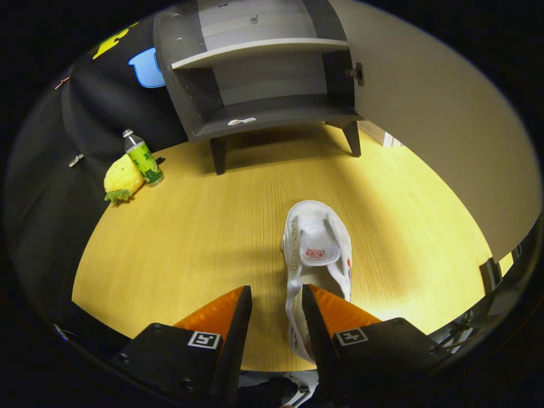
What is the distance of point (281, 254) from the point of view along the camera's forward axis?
243 millimetres

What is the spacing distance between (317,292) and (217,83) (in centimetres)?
62.0

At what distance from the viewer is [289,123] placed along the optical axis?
0.30m

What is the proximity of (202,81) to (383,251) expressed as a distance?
1.765ft

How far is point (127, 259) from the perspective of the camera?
0.28 m

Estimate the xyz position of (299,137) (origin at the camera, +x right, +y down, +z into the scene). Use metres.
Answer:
(0.077, -0.217, 0.492)

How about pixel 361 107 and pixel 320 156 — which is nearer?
pixel 361 107

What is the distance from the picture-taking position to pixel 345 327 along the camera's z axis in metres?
0.07

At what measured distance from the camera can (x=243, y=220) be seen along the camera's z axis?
11.86 inches

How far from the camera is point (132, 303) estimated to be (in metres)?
0.20

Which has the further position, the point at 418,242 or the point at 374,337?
the point at 418,242

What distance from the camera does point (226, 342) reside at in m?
0.06

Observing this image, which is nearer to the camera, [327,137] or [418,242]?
[418,242]

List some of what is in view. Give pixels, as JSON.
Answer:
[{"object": "white shoe", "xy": [316, 249]}, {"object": "cabinet door", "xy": [434, 114]}]

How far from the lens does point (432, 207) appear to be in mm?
246

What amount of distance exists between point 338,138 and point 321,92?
0.20 meters

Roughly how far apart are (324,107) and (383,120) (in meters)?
0.16

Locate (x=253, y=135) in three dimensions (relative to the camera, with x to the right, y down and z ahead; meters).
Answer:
(-0.059, -0.248, 0.551)
